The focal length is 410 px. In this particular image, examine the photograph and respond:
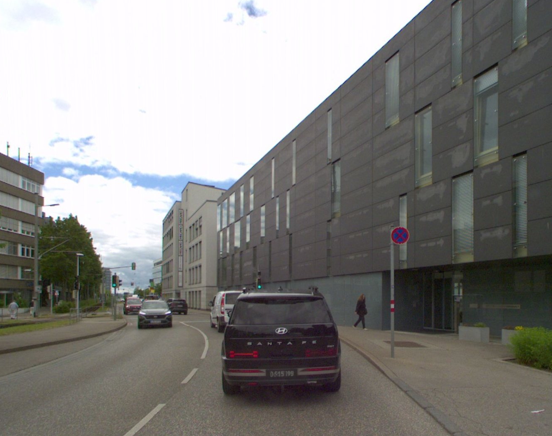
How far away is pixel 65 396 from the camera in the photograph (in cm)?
641

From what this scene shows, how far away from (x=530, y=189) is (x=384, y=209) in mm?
7271

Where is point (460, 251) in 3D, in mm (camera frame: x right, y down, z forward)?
(6760, 1218, 14608)

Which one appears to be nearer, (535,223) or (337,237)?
(535,223)

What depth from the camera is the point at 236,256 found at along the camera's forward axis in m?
41.3

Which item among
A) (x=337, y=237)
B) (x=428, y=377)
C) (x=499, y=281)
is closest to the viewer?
(x=428, y=377)

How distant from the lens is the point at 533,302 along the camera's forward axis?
579 inches

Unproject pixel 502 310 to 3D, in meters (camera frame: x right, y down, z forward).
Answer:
(9.24, 3.67, 15.71)

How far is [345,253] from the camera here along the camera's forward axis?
21.7 meters

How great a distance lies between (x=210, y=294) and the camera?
53559 millimetres

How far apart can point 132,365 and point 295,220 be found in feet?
64.6

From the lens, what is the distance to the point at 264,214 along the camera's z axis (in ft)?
115

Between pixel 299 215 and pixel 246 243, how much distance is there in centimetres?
1158

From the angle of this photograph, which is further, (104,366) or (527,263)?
(527,263)

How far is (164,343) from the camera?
13993mm

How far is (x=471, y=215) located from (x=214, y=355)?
1013 centimetres

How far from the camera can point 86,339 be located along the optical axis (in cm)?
1652

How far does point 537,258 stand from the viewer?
12.8 metres

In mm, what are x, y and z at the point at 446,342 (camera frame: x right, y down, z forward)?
(5596, 3963, 12523)

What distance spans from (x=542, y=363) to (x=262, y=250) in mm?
26526

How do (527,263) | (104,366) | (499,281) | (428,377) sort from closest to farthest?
(428,377)
(104,366)
(527,263)
(499,281)

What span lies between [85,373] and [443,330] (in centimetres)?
1511

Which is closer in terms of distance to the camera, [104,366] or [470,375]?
[470,375]
